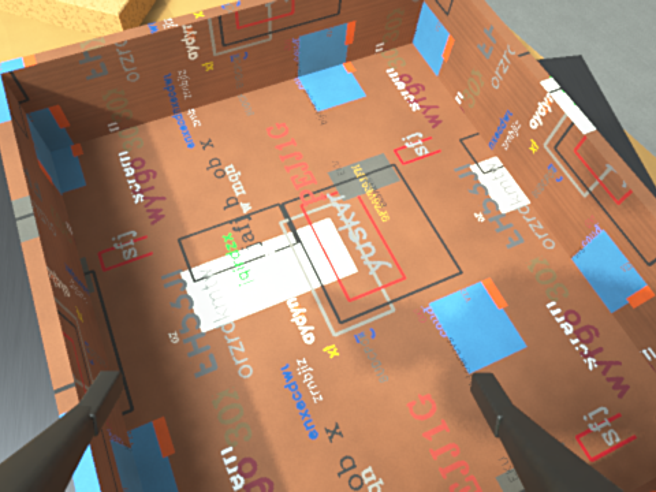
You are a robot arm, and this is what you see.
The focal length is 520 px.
How long would a straight line from the bin at column 354, row 257 to point column 443, row 446 be? Tell me briefly. Answer: Somewhere around 10.1 cm.
How long would a straight line from point column 386, row 212 to point column 178, row 0 be? Tell me briefly. Answer: Somewhere around 22.0 cm.
How long would a straight line from point column 462, row 88 to point column 274, row 368 be? Tell me briefly. Answer: Somewhere around 20.3 cm.
How long would a straight line from point column 299, row 268 to point column 433, row 468 be? Tell me briefly. Answer: Somewhere around 11.3 cm.
Work out how far the bin at column 354, row 257 is from the camera's viewpoint. Tell me briefly. Answer: The depth is 28.0 cm.
Work out how far point column 178, row 0 is from the camera's viewpoint. Tell me briefly. Answer: Roughly 36.7 cm.
Which of point column 462, row 88 and point column 299, row 268 is at the front, depth-wise? Tell me briefly. Answer: That's point column 299, row 268.
Point column 433, row 468 is how far from the camera? Tell me briefly. Answer: The camera is 23.4 cm from point column 433, row 468.
